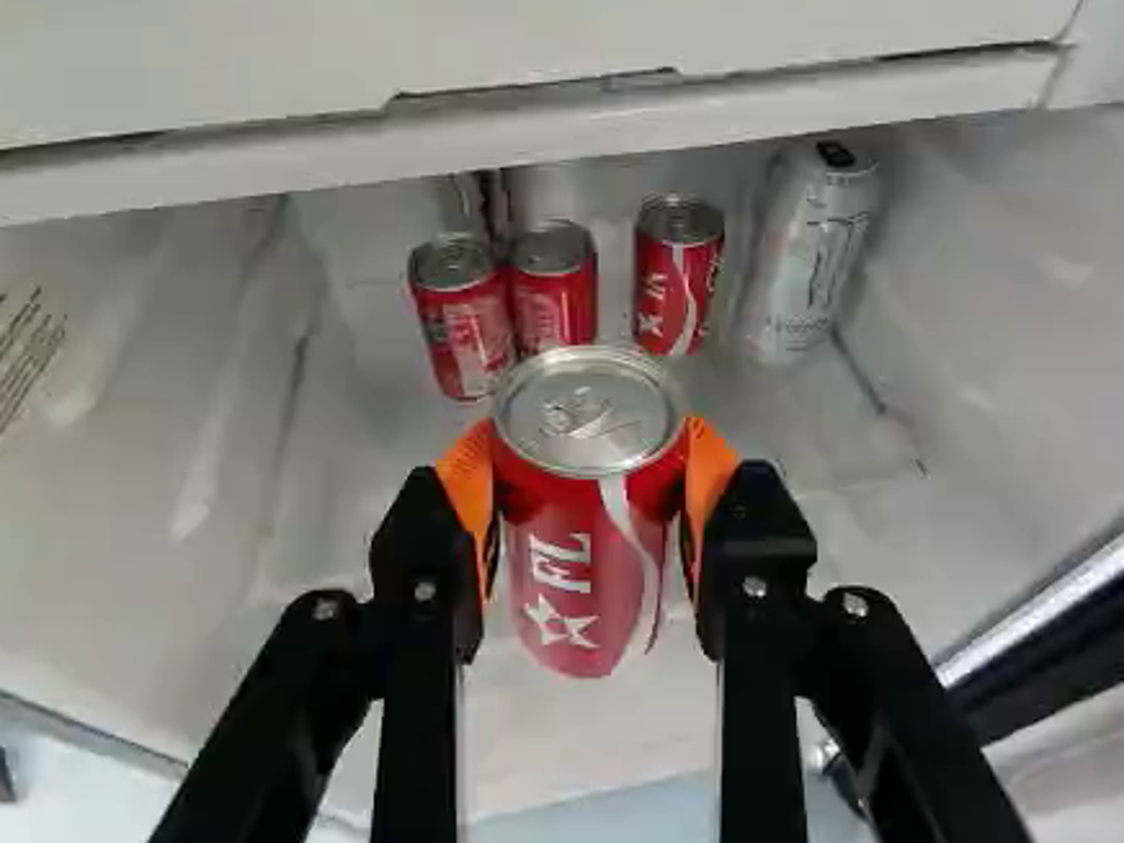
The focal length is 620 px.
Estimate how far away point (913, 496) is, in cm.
38.6
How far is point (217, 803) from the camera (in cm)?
8.8
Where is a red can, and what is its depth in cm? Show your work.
Pixel: (676, 230)
Opposite edges: (679, 197), (679, 354)
Size in the image = 354 - 197 = 157 px
Physical size: about 10.8 cm
Distance = focal length * physical size / size in the image = 620 * 10.8 / 157 = 42.6 cm
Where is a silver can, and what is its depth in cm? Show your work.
Pixel: (821, 210)
Opposite edges: (757, 241), (855, 263)
Size in the image = sqrt((855 - 757)^2 + (263 - 241)^2) = 100 px
Physical size: about 5.8 cm
Distance = focal length * physical size / size in the image = 620 * 5.8 / 100 = 36.0 cm
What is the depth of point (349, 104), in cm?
16.5
